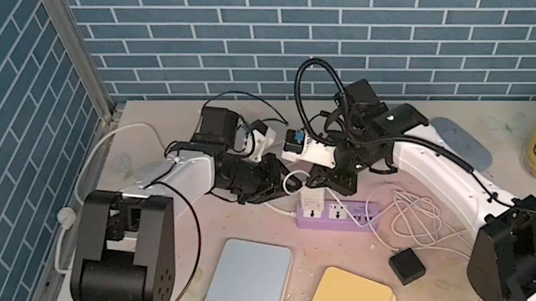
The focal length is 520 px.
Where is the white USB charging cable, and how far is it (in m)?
(398, 217), 1.017 m
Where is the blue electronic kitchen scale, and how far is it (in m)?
(246, 290), 0.908 m
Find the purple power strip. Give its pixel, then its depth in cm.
(338, 215), 100.8 cm
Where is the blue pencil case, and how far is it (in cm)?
(475, 156), 113.1 cm
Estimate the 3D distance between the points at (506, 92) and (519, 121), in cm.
7.8
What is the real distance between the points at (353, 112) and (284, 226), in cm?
32.3
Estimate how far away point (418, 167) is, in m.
0.73
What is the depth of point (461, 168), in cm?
68.8
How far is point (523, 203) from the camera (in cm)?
65.0
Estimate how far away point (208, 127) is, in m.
0.84
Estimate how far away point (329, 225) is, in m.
1.01
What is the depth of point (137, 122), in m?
1.19
